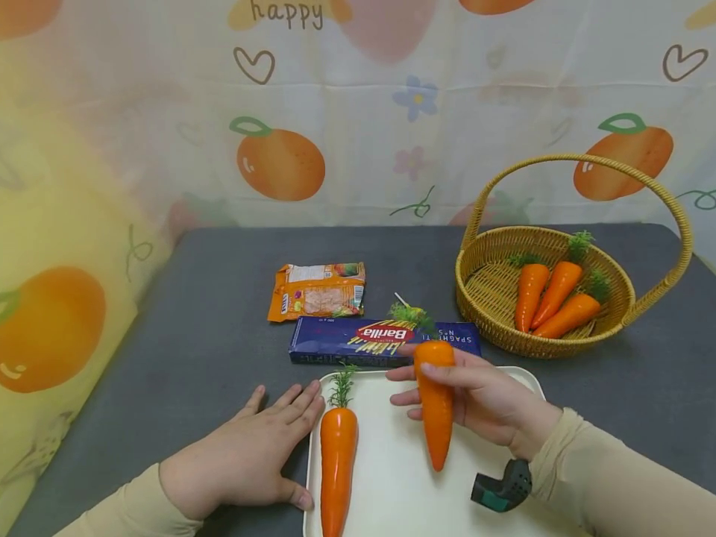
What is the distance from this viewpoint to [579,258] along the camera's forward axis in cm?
58.2

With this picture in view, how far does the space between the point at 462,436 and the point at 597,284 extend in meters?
0.340

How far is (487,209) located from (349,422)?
1.707 ft

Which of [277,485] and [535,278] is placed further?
[535,278]

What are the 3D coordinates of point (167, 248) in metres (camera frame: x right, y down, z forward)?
(-0.373, -0.044, 0.719)

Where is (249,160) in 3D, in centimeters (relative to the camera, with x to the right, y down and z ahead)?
(-19.2, -21.2, 64.5)

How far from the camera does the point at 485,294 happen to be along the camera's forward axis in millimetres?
605

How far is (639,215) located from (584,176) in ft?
0.630

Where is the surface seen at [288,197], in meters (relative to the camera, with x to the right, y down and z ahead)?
(-0.136, -0.154, 0.713)

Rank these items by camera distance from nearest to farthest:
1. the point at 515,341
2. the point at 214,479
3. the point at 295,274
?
the point at 214,479 < the point at 515,341 < the point at 295,274

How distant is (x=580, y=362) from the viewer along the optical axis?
511 mm

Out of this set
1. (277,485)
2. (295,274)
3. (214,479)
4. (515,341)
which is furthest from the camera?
(295,274)

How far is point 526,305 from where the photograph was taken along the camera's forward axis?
1.816ft

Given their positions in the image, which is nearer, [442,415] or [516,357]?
[442,415]

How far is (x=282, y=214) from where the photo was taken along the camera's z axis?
2.482 feet

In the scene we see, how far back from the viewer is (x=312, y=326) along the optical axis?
539mm

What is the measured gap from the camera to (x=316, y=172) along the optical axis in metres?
0.654

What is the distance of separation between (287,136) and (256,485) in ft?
1.739

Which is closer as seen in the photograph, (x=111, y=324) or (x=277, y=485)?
(x=277, y=485)

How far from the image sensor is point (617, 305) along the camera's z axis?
20.48 inches

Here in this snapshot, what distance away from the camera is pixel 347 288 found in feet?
1.956

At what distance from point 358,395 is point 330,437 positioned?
0.079m

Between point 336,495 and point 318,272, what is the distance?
1.188 ft
